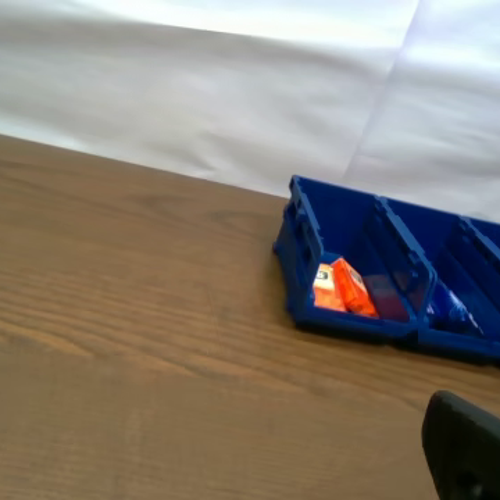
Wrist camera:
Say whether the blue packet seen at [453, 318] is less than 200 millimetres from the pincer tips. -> No.
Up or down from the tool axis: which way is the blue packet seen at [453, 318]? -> Down.
